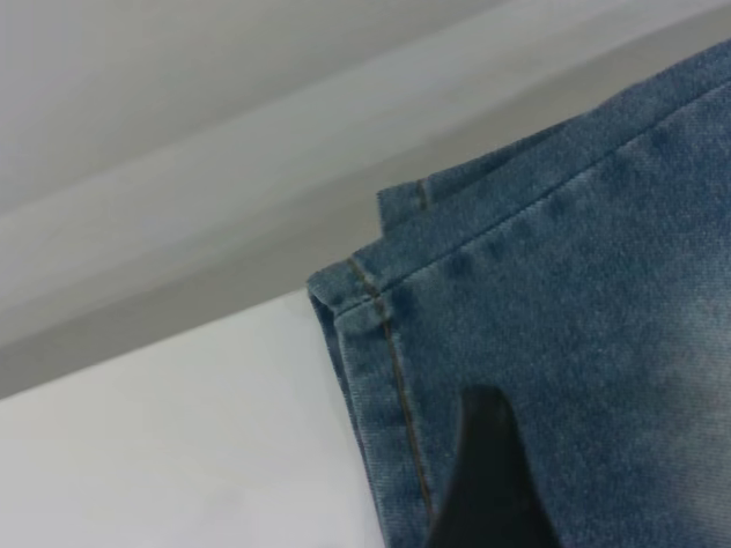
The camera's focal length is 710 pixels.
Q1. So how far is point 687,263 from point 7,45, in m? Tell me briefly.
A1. Between point 687,263 and point 7,45, the distance is 0.215 metres.

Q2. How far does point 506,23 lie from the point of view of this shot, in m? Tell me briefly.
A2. Point 506,23 is at a depth of 0.263 metres.

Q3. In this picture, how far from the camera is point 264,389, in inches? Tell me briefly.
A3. Measured from the camera, point 264,389 is 9.8 inches away.

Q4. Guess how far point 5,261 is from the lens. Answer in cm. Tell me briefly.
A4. The range from the camera to point 5,261 is 29.7 centimetres.

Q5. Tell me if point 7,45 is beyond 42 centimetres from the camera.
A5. nope

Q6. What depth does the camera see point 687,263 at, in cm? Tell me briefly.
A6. From where the picture was taken, point 687,263 is about 22.3 centimetres away.

